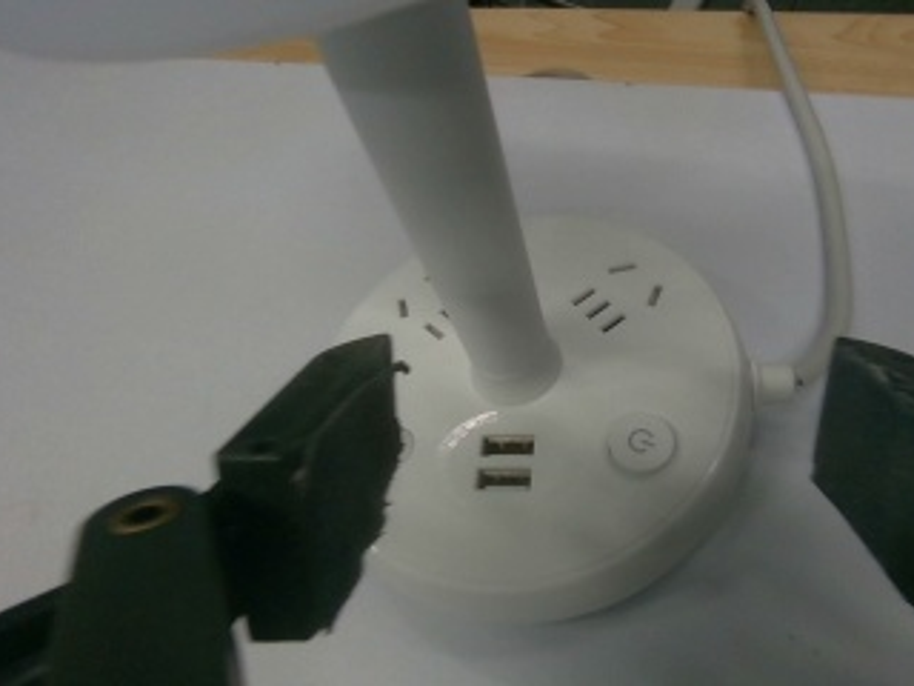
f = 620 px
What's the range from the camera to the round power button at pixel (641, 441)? 14.7 centimetres.
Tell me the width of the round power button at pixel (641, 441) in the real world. 1.6 centimetres.
